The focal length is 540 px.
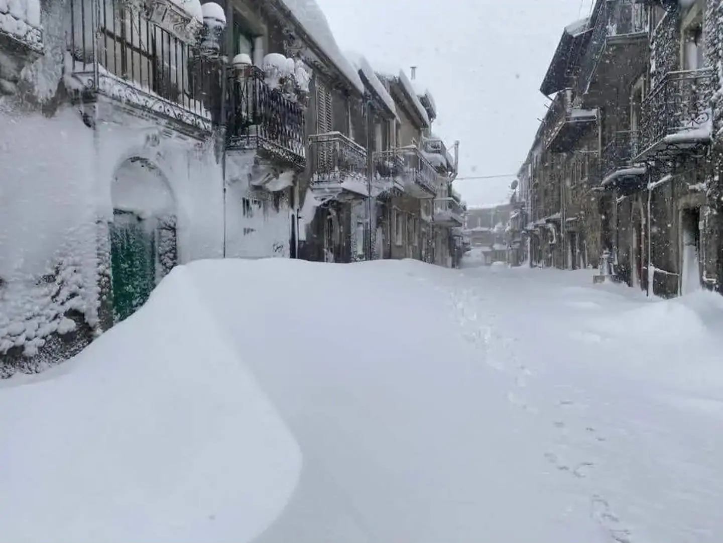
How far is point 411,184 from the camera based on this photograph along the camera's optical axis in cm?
2164

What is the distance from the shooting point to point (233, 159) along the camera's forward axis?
984 cm

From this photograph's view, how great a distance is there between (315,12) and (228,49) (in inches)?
168

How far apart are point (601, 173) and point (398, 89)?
972cm

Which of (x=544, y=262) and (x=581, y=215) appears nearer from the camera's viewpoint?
(x=581, y=215)

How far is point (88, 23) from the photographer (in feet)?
21.0

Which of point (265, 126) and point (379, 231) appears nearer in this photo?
point (265, 126)

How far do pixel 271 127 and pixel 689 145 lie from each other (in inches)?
314

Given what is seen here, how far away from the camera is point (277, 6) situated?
11.0 m

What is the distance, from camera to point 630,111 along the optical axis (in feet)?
53.1

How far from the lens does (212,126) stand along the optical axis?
9.34m

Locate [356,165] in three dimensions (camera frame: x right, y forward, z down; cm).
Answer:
(-15, 1552, -307)

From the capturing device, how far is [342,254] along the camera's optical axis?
54.6 feet

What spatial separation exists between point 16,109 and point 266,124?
4.87 metres

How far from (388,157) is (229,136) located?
37.7 feet

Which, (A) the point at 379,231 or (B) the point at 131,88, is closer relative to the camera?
(B) the point at 131,88

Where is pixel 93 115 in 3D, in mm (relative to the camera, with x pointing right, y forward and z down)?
(-3206, 6414, -1863)

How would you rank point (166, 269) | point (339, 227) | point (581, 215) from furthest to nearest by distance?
point (581, 215)
point (339, 227)
point (166, 269)

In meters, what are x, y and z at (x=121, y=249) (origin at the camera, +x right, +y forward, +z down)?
(-3.45, 7.72, -0.32)

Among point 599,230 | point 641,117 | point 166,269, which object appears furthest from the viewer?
point 599,230

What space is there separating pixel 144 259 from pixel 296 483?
6.36 m

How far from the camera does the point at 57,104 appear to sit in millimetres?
6051

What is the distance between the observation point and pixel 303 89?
36.3 feet
